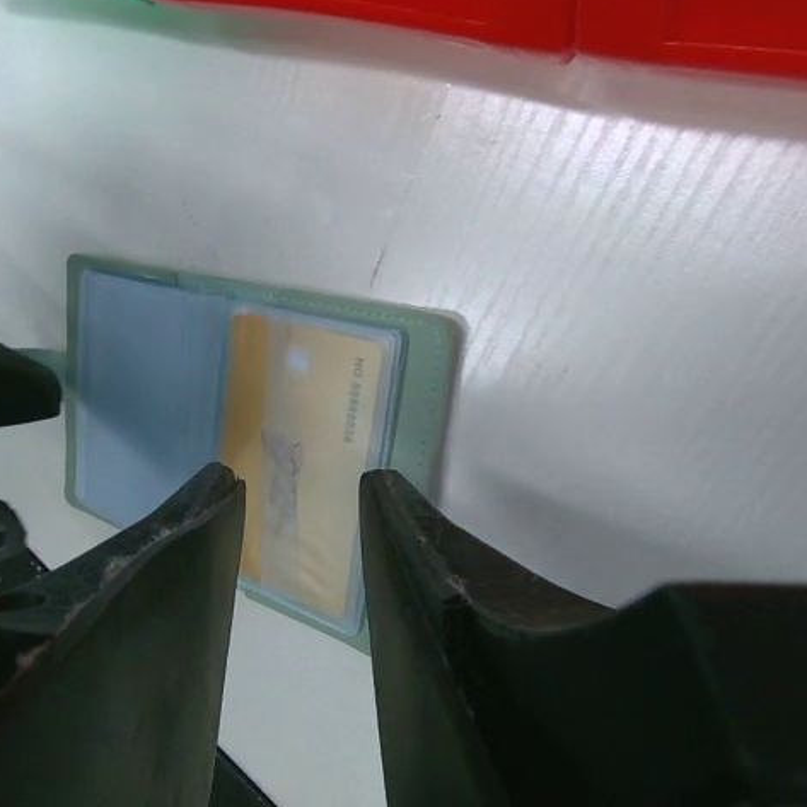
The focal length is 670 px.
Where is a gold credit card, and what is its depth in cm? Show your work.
Position in the image: (302, 410)
Edges: (285, 596), (311, 320)
Apparent span = √((311 − 285)² + (596 − 320)²) = 277 px
True span ≈ 9.0 cm
Distance = focal length × true span ÷ apparent span = 670 × 9.0 ÷ 277 = 21.8 cm
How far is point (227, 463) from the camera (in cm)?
22.5
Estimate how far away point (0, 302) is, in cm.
29.6
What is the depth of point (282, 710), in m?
0.235
